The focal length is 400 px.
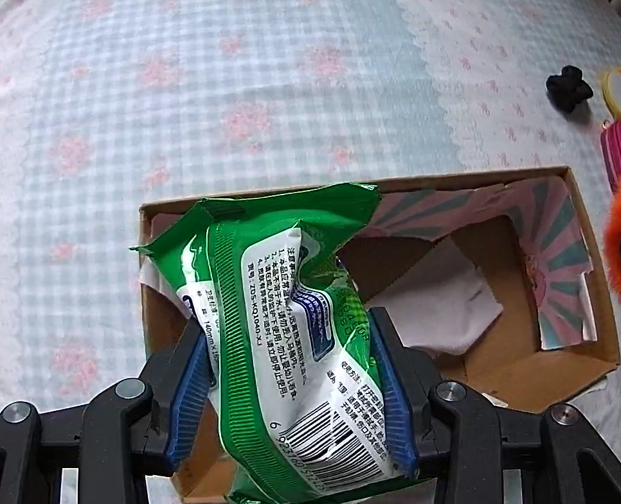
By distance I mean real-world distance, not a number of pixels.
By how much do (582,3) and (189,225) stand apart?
0.765 m

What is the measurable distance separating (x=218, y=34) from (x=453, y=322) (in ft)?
1.191

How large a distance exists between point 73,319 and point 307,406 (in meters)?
0.278

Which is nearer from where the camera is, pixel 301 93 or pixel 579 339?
pixel 579 339

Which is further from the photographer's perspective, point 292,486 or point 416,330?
point 416,330

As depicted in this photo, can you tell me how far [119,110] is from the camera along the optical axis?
0.333 meters

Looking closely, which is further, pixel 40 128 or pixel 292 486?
pixel 40 128

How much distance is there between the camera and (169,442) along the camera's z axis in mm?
68

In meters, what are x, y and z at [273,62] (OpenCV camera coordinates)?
(-0.036, -0.189, 0.363)

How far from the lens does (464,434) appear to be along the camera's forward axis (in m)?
0.066

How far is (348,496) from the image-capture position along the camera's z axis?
0.101 m

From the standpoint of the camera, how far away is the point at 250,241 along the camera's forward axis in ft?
0.328

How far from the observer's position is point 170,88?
34.4cm

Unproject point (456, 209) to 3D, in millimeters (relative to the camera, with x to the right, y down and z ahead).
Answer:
(109, -30, 279)

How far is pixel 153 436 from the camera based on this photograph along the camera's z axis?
68 millimetres

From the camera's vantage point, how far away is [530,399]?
230 mm

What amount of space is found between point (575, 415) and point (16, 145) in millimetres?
454

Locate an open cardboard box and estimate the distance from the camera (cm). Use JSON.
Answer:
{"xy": [594, 273], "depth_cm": 25.0}
